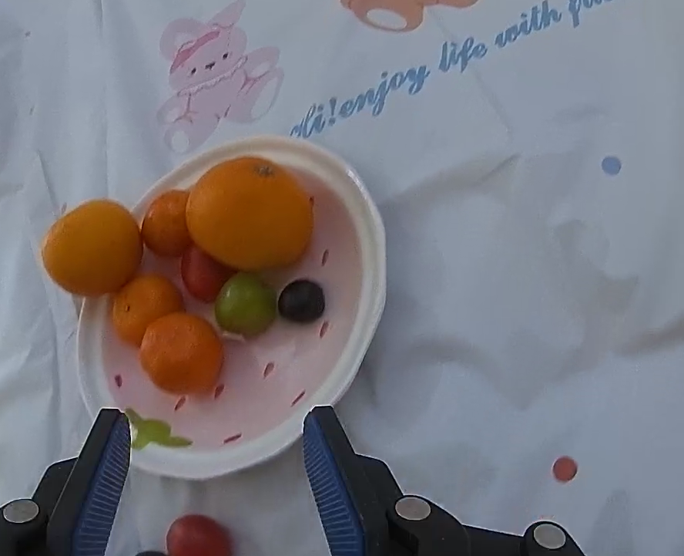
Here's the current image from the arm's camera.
Does the spot at [4, 272] sit beyond the 20 centimetres mark from the camera? Yes or no? yes
Does the spot at [244, 244] sit beyond the 40 centimetres mark from the camera? Yes or no? no
Does the spot at [543, 191] sit beyond the 40 centimetres mark from the camera? Yes or no? no
